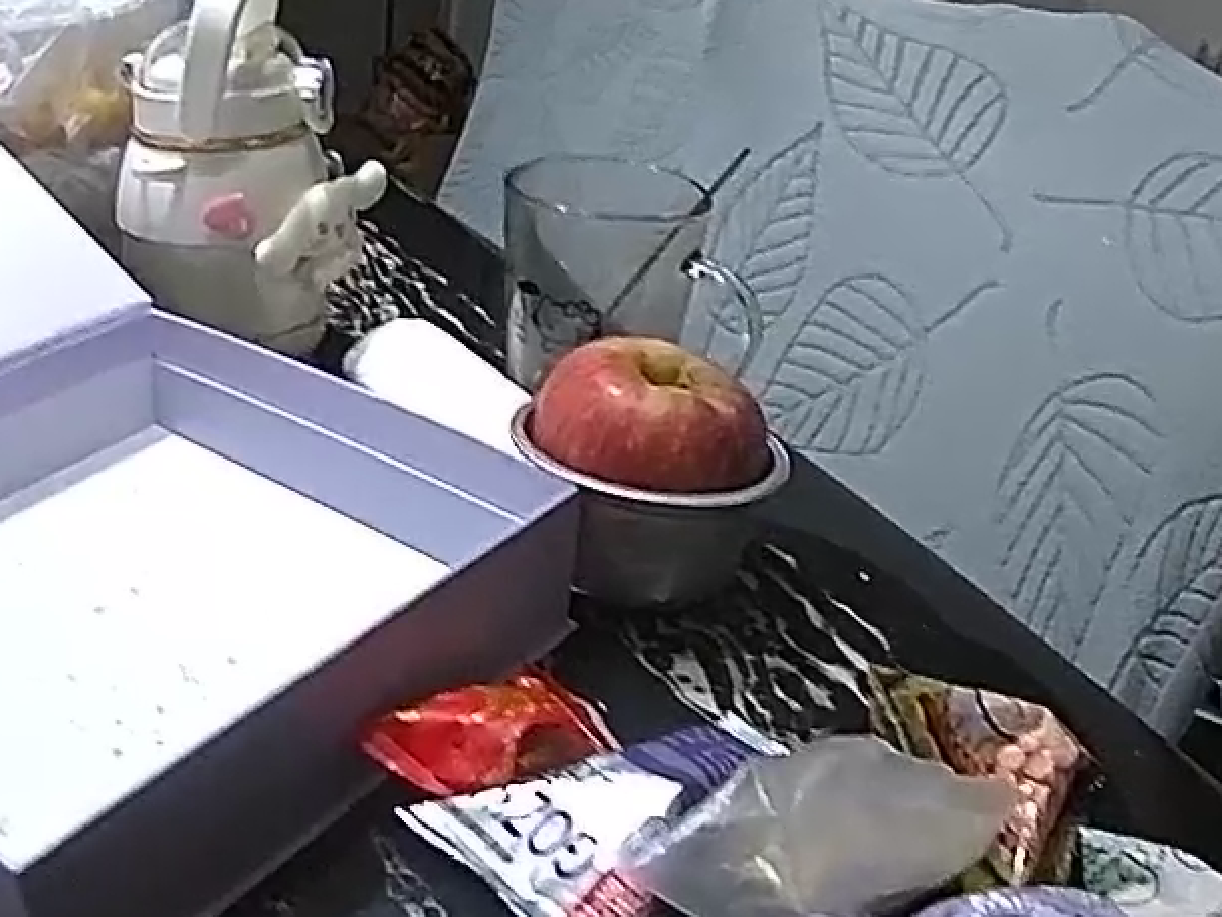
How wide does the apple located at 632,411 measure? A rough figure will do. 0.08 metres.
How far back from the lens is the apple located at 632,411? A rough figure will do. 0.39 metres.
